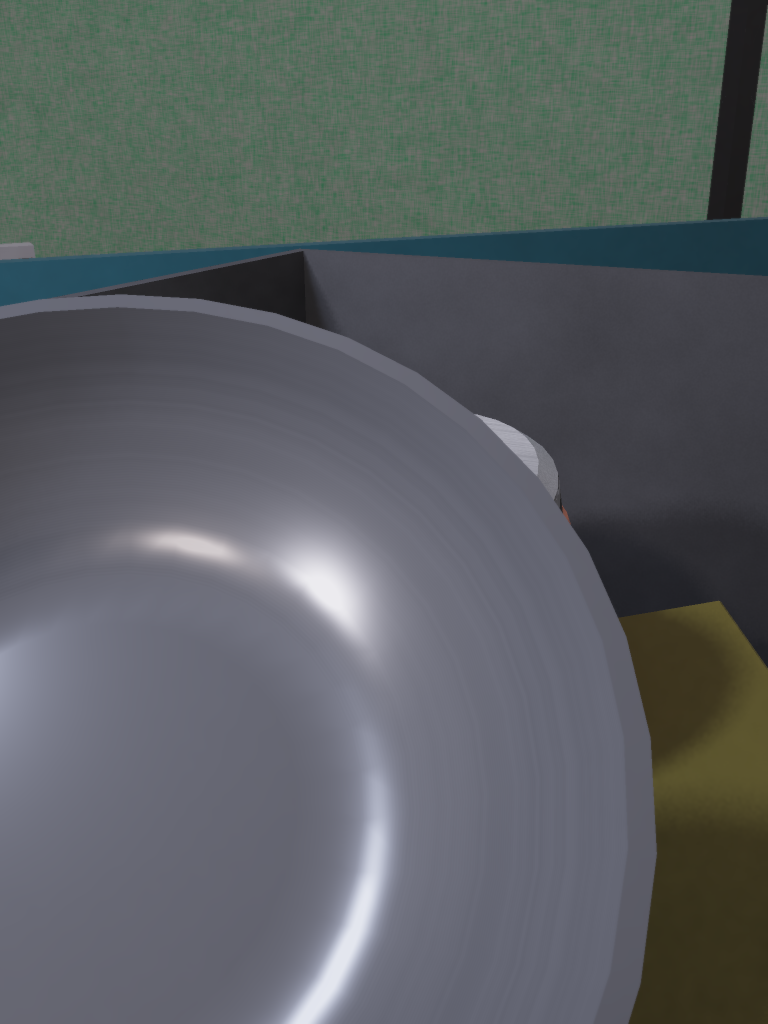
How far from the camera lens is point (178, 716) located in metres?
0.145

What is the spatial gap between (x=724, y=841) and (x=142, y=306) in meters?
0.149

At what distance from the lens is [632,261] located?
0.942 metres

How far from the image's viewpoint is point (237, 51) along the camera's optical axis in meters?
3.681

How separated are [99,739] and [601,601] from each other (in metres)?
0.077

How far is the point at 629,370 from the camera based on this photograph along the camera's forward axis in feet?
1.143

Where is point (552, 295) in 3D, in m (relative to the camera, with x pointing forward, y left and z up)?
(0.353, -0.062, 0.080)

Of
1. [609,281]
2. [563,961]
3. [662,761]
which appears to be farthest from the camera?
[609,281]

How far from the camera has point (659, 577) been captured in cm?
37.0

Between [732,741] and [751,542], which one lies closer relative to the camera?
[732,741]

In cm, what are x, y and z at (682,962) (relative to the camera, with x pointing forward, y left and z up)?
(16.4, -5.1, -7.7)

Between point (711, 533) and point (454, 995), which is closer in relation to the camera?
point (454, 995)

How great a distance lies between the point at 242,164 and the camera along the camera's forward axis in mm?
3835

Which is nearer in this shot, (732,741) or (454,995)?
(454,995)

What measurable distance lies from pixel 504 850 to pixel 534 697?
0.019 meters

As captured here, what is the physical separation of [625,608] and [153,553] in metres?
0.261

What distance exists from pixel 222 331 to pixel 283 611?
46mm

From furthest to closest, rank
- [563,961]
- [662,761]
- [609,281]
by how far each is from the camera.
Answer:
[609,281] > [662,761] > [563,961]

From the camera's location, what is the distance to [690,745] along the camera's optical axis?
0.736 feet

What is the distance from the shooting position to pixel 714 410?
0.339m

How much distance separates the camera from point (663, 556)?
1.201ft

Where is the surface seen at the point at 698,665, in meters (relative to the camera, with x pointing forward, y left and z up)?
(0.259, -0.085, -0.041)

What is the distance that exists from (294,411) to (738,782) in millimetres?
129
